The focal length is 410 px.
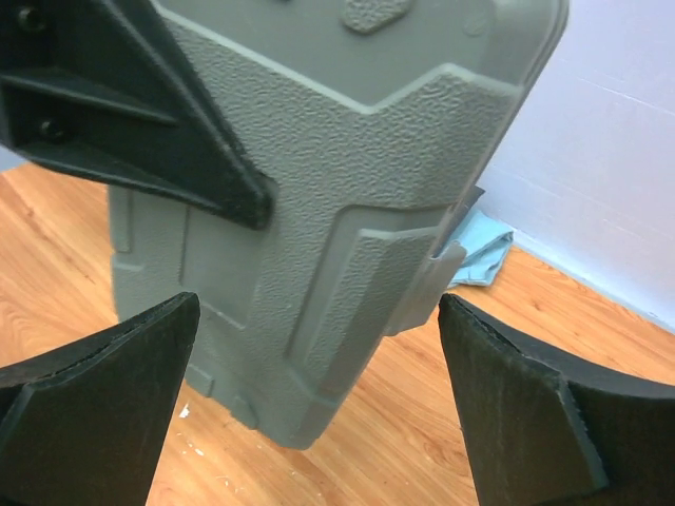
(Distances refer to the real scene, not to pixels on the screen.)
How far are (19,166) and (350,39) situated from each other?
2.343ft

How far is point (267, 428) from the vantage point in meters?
0.179

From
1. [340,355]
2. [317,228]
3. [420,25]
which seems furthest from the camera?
[340,355]

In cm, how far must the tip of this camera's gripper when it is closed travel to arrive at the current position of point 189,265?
4.9

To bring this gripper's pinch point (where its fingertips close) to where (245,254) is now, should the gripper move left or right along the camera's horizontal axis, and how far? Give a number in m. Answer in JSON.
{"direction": "left", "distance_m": 0.023}

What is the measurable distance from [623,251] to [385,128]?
0.594m

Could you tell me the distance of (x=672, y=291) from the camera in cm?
53.8

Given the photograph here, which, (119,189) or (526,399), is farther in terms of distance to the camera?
(119,189)

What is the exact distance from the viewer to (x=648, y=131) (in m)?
0.466

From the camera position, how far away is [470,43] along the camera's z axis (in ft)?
0.258

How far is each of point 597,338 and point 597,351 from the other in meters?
0.021

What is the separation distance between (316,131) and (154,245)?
0.289 feet

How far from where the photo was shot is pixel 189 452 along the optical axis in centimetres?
37.3

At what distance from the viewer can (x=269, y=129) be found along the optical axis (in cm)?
10.7

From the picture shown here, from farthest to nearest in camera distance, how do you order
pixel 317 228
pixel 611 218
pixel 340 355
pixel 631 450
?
pixel 611 218 → pixel 340 355 → pixel 317 228 → pixel 631 450

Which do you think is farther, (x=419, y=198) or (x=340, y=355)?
(x=340, y=355)

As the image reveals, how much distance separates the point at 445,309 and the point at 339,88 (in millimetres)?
84

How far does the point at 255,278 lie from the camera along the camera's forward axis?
13.7 centimetres

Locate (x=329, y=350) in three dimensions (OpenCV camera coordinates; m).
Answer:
(-0.002, 0.033, 0.136)

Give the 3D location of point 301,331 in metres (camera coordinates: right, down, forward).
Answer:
(-0.011, 0.027, 0.139)

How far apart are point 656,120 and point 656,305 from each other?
25.6 centimetres

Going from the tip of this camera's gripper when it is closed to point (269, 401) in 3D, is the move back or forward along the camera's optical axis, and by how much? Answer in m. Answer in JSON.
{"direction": "forward", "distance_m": 0.019}

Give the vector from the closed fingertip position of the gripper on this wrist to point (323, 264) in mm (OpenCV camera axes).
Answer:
(3, -16, -29)

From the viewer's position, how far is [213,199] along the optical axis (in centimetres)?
11.9

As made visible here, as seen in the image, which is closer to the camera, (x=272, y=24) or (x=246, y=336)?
(x=272, y=24)

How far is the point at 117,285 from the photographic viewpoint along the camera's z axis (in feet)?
0.588

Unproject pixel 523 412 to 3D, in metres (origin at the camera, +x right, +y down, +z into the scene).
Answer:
(0.039, 0.034, 0.085)
